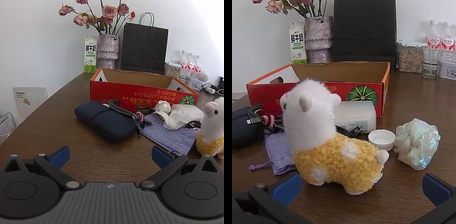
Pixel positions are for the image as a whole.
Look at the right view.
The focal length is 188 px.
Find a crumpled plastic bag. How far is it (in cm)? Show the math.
Position in the image: (418, 143)
Edges: (406, 164), (424, 121)
Size in the image = sqrt((424 - 406)^2 + (164 - 121)^2) = 47 px
Actual size ≈ 6.1 cm
Depth = focal length * actual size / size in the image = 188 * 6.1 / 47 = 24.4 cm
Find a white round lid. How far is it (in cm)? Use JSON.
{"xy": [381, 139], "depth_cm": 28.0}
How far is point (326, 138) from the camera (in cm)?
19.1
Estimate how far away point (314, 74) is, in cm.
59.3
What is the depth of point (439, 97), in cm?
47.6
